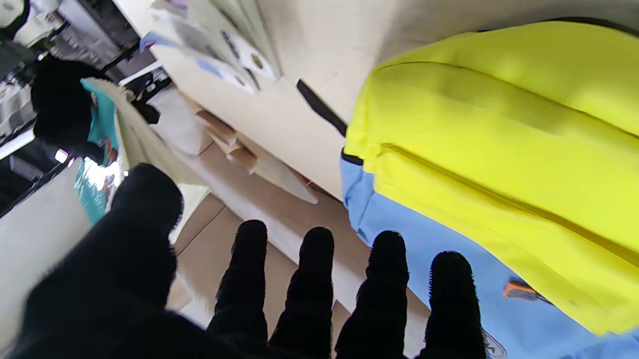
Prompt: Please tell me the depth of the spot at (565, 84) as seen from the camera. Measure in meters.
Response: 0.126 m or so.

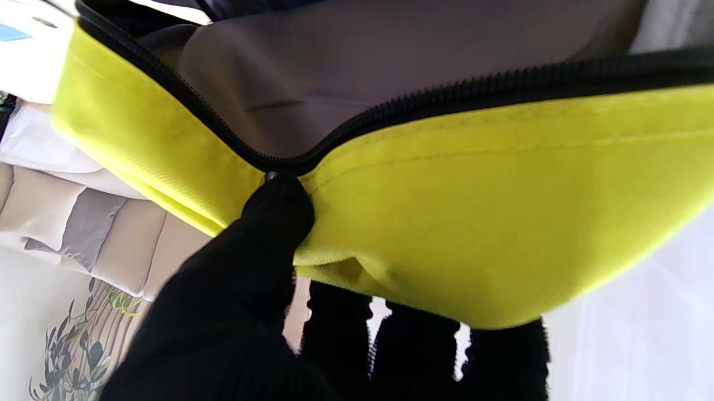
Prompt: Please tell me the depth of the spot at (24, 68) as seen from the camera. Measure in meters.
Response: 0.587 m or so.

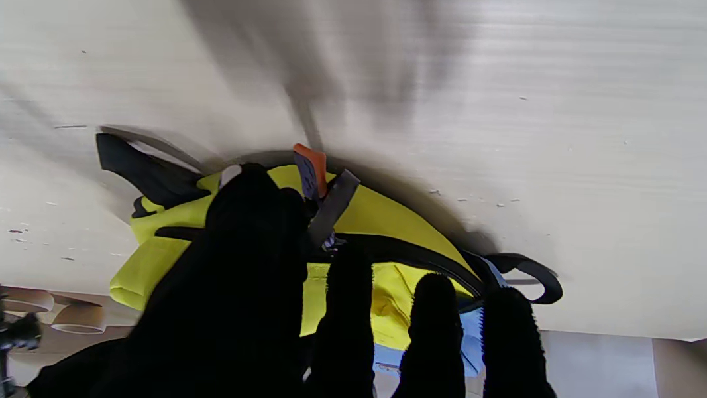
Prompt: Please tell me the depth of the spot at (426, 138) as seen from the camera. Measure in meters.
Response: 0.202 m or so.

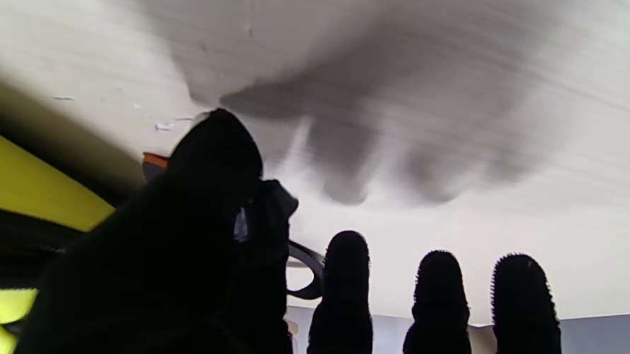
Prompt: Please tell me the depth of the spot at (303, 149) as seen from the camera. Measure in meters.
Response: 0.136 m or so.

